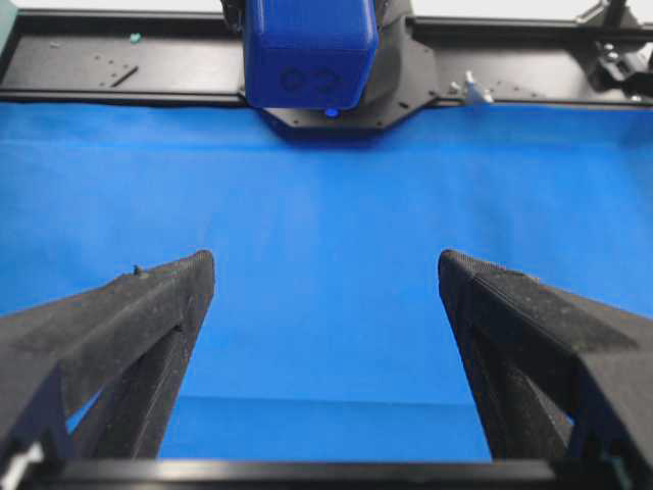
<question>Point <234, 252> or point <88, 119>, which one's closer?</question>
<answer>point <234, 252></answer>
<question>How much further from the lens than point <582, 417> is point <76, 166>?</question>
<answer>approx. 50.9 cm</answer>
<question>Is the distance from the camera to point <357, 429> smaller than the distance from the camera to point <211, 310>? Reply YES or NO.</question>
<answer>YES</answer>
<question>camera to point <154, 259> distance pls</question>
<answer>approx. 52.4 cm</answer>
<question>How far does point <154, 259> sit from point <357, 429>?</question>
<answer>approx. 21.6 cm</answer>
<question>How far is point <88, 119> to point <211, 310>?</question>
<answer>approx. 26.9 cm</answer>
